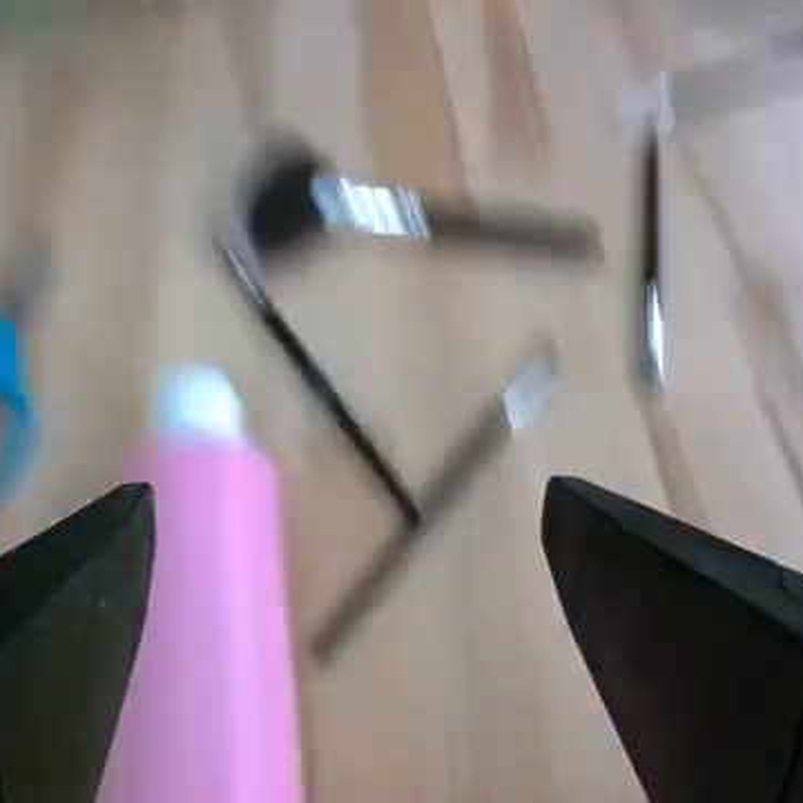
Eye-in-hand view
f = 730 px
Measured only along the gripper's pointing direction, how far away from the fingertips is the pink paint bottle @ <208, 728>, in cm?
3.4 centimetres

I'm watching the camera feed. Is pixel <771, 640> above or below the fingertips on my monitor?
below

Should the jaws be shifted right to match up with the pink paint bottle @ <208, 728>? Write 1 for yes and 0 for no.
0

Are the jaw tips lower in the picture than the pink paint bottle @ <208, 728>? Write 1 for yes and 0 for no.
0

